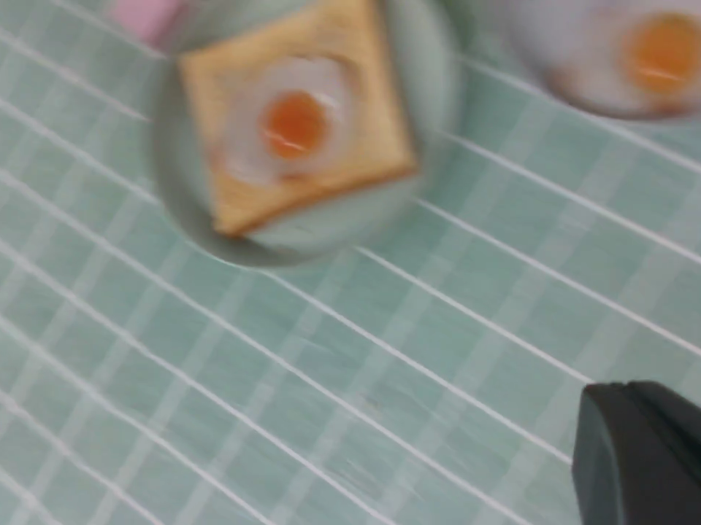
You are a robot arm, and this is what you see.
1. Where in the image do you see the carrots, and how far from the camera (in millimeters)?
The camera can't see the carrots from here.
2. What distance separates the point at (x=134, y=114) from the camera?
about 434 mm
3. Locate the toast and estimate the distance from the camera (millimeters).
(x=383, y=130), 359 mm
